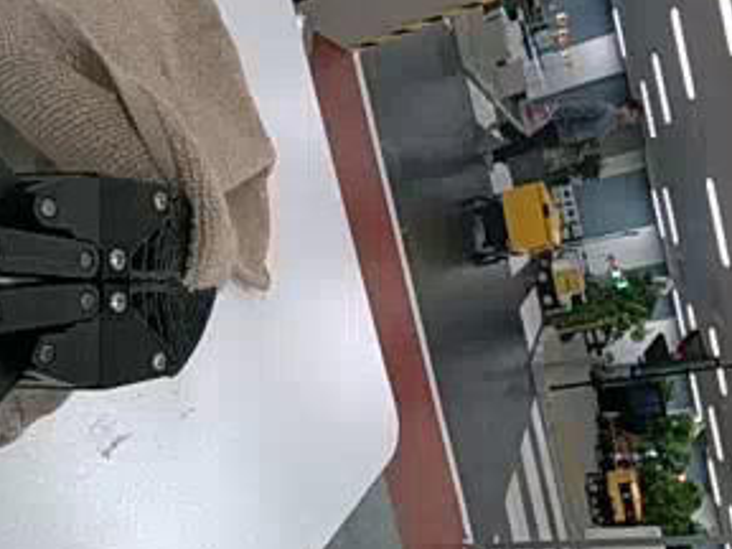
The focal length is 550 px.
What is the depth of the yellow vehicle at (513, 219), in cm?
465.8
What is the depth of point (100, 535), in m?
0.24
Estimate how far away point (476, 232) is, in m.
5.11
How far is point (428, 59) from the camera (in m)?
4.87
